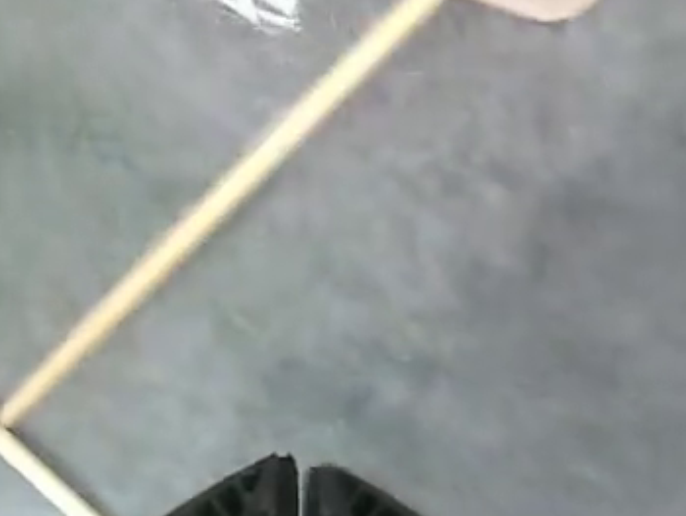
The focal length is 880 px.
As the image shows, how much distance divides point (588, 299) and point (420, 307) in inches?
1.86

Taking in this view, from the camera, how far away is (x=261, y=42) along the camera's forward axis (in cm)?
25.2

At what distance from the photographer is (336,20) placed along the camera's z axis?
252 millimetres

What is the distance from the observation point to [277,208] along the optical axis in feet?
0.814

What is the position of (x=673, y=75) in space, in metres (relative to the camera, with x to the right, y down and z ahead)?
(0.092, -0.050, 0.250)

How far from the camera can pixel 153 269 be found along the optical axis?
0.244 metres

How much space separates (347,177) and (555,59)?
0.218ft

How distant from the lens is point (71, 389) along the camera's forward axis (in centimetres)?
24.4

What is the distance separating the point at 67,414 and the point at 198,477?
40 mm

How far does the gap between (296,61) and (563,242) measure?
8.9cm

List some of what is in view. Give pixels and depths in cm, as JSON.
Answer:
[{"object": "chopstick", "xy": [273, 152], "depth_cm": 24.2}]

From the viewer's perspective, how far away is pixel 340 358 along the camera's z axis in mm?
245

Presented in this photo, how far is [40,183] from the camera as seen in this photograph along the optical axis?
0.249 metres

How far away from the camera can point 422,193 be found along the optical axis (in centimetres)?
24.8

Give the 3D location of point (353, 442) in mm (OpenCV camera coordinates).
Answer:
(3, 51, 243)
